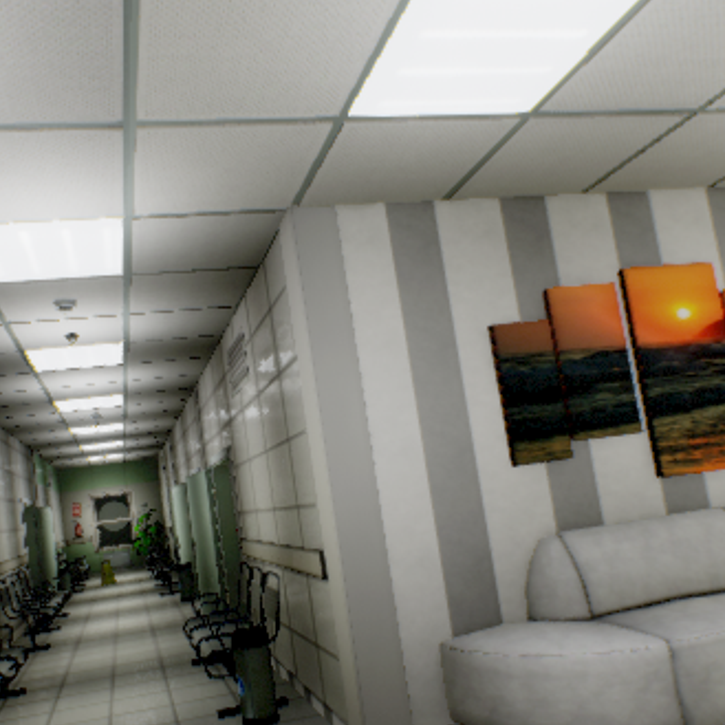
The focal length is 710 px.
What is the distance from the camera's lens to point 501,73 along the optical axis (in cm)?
343

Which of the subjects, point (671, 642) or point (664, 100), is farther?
point (664, 100)

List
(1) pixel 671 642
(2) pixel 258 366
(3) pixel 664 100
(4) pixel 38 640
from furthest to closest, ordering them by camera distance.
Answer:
1. (4) pixel 38 640
2. (2) pixel 258 366
3. (3) pixel 664 100
4. (1) pixel 671 642

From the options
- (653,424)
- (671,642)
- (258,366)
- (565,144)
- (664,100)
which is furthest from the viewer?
(258,366)

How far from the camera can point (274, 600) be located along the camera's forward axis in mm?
5403

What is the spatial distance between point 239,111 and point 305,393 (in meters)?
1.77

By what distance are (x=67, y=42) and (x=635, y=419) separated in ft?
12.9

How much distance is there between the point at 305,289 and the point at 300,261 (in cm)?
18

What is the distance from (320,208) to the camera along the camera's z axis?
4.48 meters

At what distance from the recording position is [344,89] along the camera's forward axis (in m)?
3.27

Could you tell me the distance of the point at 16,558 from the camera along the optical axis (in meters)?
10.3

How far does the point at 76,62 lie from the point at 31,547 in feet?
42.2

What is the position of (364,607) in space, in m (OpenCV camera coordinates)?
(0.00, 1.43, 4.02)

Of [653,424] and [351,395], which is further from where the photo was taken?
[653,424]

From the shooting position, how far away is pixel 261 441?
595cm

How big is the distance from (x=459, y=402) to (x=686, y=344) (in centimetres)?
166

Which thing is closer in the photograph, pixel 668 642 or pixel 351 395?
pixel 668 642

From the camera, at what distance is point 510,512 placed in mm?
4486

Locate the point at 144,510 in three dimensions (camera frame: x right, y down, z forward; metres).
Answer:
(-6.54, 4.44, 19.99)

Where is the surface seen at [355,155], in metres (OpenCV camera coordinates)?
(-0.07, -1.08, 3.91)

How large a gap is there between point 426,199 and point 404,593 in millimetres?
2458

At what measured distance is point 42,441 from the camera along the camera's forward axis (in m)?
13.1

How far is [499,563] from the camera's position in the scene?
14.4 ft
